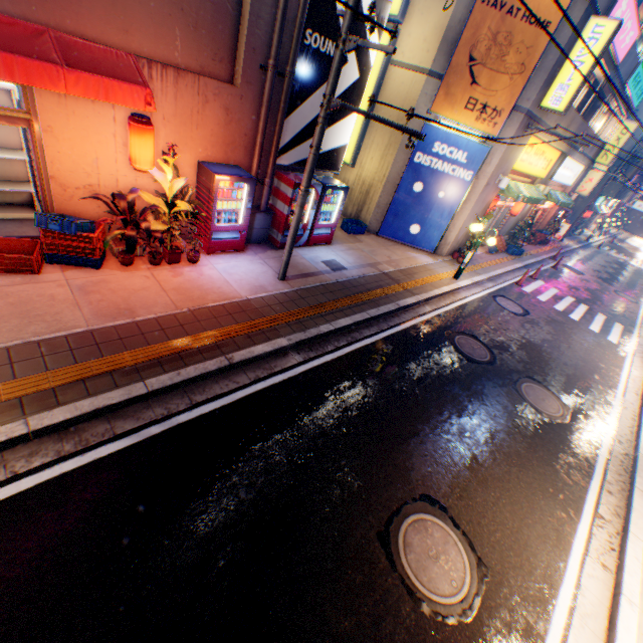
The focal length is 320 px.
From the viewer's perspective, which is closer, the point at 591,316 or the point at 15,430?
the point at 15,430

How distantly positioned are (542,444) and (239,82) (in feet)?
34.3

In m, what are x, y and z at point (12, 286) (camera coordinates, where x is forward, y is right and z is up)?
(5.69, -5.47, 0.61)

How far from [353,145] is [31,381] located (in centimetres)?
1297

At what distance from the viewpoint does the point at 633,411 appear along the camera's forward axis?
30.0 feet

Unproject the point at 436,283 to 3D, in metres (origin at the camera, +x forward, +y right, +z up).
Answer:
(11.76, 4.21, 1.38)

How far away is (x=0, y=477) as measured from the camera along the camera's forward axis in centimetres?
368

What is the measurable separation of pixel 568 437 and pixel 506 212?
1454 centimetres

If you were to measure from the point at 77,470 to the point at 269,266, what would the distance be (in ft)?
20.6

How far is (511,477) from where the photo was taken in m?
5.94

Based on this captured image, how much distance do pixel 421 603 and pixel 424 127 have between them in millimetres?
13097

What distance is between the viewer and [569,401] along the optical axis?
8570 millimetres

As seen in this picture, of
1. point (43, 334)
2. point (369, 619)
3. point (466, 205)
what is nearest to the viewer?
point (369, 619)

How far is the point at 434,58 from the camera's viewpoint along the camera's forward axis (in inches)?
416

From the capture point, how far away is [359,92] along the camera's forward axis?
30.5ft

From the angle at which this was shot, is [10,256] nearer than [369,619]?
No

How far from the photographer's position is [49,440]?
162 inches

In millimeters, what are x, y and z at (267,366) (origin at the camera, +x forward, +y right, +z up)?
(6289, -1051, -875)

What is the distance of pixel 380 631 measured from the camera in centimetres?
362

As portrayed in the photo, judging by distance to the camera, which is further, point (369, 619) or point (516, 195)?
point (516, 195)

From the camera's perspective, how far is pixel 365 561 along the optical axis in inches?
163

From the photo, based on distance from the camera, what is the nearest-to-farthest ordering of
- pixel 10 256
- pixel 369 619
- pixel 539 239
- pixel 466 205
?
pixel 369 619 < pixel 10 256 < pixel 466 205 < pixel 539 239

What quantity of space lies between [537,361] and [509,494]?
5.64 meters
